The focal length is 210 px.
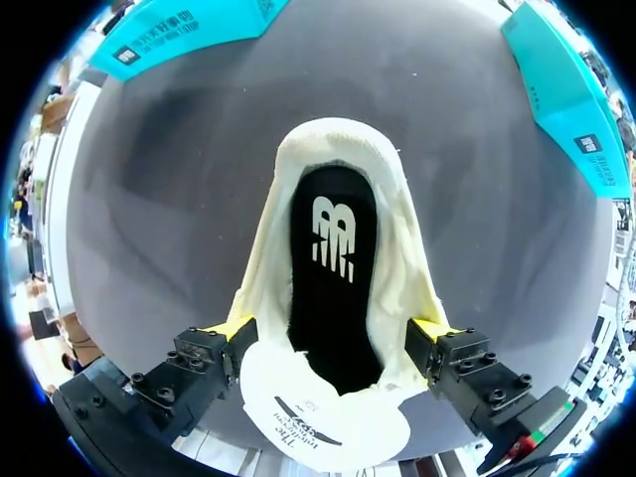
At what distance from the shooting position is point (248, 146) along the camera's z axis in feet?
0.571

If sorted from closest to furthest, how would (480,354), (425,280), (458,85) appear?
(480,354) → (425,280) → (458,85)

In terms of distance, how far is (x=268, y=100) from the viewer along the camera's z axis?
0.553ft

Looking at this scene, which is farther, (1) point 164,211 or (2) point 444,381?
(1) point 164,211

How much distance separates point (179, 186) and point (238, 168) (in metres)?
0.079

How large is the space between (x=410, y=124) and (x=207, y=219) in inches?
8.73

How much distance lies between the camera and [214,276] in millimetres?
188

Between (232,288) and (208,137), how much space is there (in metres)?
0.162

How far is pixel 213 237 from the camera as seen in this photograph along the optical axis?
18.4cm

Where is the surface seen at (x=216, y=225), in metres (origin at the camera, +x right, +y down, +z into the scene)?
(-0.114, -0.019, 0.182)

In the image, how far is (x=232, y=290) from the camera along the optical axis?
189 mm

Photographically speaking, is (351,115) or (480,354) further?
(351,115)

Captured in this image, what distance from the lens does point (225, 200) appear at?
0.180 m

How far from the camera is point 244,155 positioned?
0.175 metres

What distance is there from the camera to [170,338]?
7.83 inches

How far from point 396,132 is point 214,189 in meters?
0.184

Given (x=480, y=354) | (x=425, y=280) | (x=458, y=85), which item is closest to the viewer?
(x=480, y=354)

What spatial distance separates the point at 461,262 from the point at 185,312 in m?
0.312

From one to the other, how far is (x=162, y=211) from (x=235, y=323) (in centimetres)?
18.9

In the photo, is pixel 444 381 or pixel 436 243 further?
pixel 436 243

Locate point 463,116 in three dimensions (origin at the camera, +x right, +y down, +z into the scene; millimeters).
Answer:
(146, -142, 166)

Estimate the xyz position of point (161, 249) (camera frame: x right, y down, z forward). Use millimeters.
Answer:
(-201, 7, 186)

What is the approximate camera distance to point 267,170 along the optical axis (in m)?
0.177
